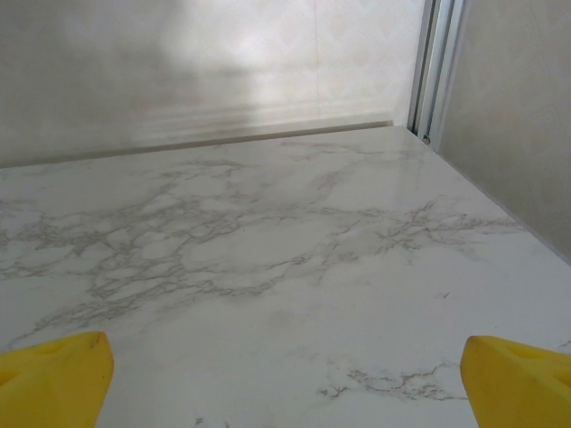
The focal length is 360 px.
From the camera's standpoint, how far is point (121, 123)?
0.451 m

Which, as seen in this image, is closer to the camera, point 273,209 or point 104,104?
point 273,209

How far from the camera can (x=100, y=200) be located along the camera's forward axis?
1.180ft

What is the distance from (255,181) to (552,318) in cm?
27.5

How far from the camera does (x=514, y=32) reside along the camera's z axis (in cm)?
35.2

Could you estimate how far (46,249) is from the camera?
0.299 metres

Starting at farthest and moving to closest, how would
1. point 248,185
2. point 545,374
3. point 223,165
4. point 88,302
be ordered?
point 223,165, point 248,185, point 88,302, point 545,374

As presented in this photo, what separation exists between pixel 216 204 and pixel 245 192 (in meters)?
0.033

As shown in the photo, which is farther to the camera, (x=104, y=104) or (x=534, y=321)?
(x=104, y=104)

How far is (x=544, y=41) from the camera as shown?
0.321 metres

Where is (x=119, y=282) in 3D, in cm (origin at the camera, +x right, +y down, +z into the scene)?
(-12.4, 5.1, 26.5)

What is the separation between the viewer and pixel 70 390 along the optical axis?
0.078m

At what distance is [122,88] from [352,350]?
15.69 inches

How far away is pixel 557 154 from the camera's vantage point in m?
0.319

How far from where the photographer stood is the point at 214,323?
231 millimetres

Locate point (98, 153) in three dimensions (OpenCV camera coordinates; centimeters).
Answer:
(-24.6, -7.9, 46.6)

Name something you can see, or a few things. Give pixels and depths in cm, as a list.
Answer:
- metal frame post (434, 64): 46.2 cm

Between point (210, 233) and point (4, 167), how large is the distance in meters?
0.338
